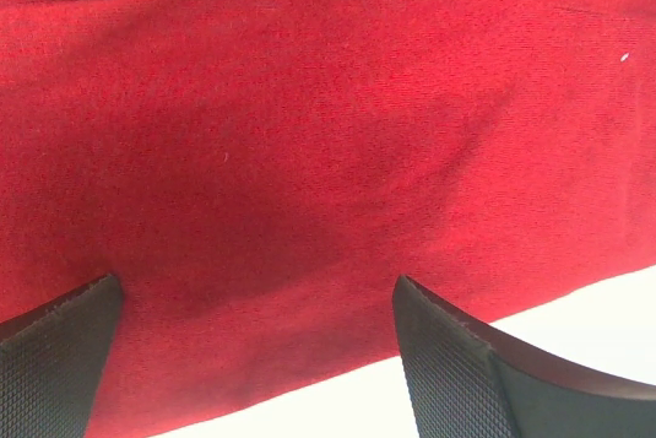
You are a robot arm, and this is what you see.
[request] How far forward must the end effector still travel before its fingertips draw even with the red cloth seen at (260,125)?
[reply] Looking down the gripper's axis, the fingertips are behind the red cloth by 3.6 cm.
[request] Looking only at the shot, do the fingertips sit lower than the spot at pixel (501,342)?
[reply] No.
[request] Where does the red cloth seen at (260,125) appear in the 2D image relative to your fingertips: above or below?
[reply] The red cloth seen at (260,125) appears above the fingertips in the 2D image.
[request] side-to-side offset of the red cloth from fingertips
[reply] To be in line with the red cloth, the fingertips should slide 0.2 cm right.
